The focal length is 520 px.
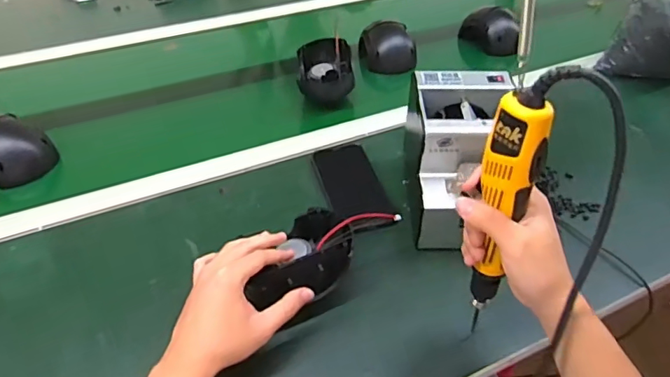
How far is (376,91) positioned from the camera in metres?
0.950

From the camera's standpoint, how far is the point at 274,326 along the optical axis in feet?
1.625

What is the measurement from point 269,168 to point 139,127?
0.406 m

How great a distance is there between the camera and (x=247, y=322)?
48.6 centimetres

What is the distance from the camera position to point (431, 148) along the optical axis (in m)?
0.593

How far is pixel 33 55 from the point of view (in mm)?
1036

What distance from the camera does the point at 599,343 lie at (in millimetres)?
418

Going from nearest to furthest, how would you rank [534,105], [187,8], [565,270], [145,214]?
[534,105], [565,270], [145,214], [187,8]

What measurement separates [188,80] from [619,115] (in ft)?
2.921

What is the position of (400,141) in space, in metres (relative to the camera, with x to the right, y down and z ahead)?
(0.099, -0.069, 0.768)

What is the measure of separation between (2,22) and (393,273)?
1023 millimetres

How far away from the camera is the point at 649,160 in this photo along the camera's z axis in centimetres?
81.3

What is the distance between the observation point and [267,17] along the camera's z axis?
118.3 centimetres

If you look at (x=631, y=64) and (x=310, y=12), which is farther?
(x=310, y=12)

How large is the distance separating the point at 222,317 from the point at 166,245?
0.688 feet

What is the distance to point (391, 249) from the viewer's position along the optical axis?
636 millimetres

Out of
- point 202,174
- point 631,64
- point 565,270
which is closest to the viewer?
point 565,270

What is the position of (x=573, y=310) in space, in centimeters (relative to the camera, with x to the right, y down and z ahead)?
(20.3, 10.4, 42.7)

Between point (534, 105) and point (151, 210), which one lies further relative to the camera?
point (151, 210)

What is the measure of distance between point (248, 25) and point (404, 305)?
0.833 meters

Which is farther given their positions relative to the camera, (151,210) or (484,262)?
(151,210)

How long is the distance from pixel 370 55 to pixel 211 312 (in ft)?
2.026

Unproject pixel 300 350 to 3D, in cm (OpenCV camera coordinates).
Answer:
(-3.5, 16.9, 54.1)
